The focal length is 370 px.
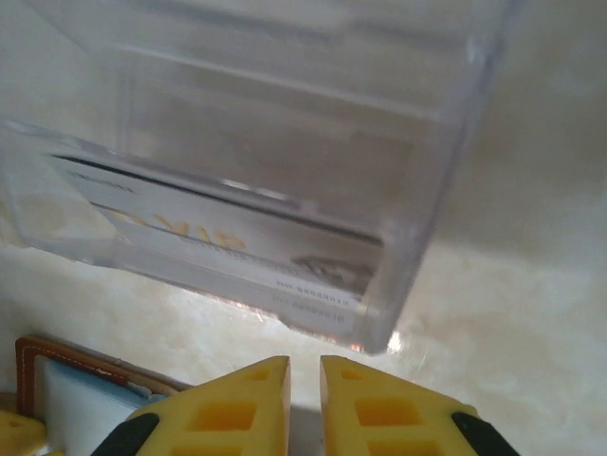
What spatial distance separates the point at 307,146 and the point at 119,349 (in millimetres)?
125

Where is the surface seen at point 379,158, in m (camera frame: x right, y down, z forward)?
(0.024, -0.024, 0.120)

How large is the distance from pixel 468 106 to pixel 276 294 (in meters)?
0.091

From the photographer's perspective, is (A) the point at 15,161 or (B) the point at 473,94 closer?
(B) the point at 473,94

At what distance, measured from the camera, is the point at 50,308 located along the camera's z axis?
169 millimetres

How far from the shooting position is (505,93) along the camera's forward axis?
107 mm

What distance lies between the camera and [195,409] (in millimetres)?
67

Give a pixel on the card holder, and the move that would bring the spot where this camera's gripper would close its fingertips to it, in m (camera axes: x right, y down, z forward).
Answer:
[43,365], offset (-0.122, 0.027, 0.079)

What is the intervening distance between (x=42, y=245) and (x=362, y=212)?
5.40 inches

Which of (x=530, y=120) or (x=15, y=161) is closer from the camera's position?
(x=530, y=120)

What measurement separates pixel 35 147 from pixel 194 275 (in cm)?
8.0

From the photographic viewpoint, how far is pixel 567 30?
10.0 cm

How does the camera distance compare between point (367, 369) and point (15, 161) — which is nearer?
point (367, 369)

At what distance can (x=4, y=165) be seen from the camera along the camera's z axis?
151mm

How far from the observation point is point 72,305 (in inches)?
6.52

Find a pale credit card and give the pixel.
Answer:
(237,251)

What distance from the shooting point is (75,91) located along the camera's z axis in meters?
0.135

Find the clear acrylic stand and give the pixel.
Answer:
[408,180]

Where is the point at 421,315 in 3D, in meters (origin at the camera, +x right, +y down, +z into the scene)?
(0.042, 0.030, 0.133)

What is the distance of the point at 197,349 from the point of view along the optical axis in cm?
15.8
